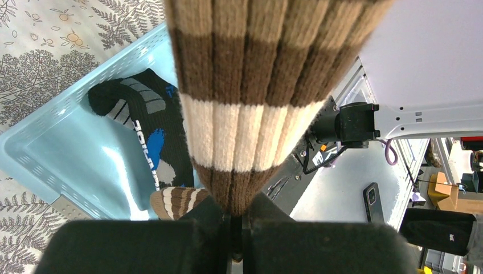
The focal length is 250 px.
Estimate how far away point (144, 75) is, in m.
0.33
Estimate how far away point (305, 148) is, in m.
0.53
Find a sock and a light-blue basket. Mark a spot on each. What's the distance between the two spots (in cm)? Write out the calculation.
Sock: at (136, 99), depth ≈ 27.5 cm
Light-blue basket: at (73, 156), depth ≈ 28.6 cm
Difference in the image plane ≈ 10.3 cm
Depth difference = 28.6 - 27.5 = 1.1 cm
Straight-line distance = √(difference in the image plane² + depth difference²) = √(10.3² + 1.1²) = 10.4 cm
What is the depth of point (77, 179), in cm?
28.7
